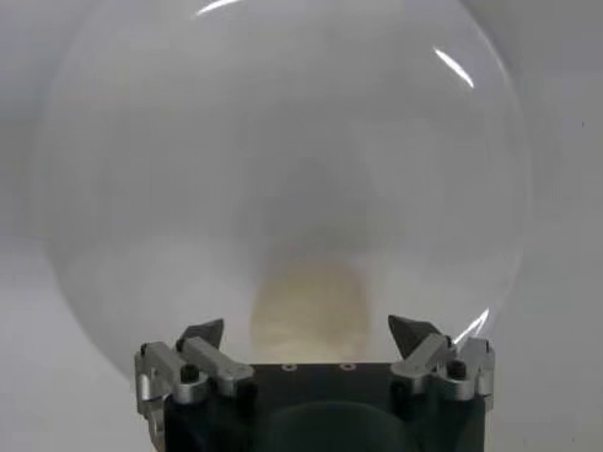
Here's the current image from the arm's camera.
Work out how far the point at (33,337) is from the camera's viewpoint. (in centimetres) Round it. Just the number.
26
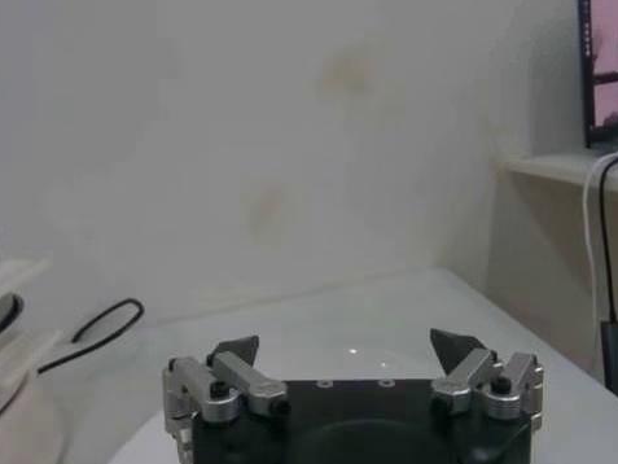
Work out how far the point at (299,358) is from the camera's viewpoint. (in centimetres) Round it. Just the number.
49
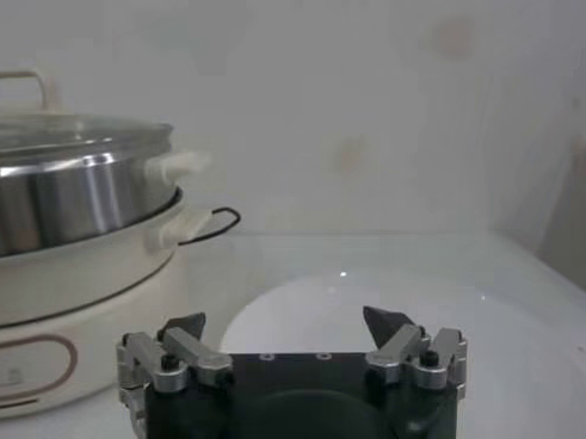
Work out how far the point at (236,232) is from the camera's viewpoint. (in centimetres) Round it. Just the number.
72
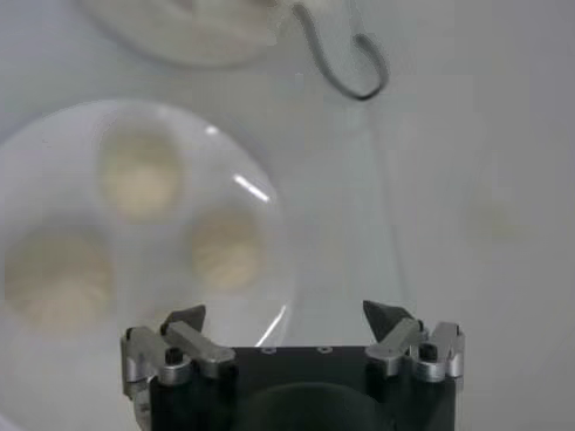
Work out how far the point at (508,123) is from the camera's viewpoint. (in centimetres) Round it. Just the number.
45
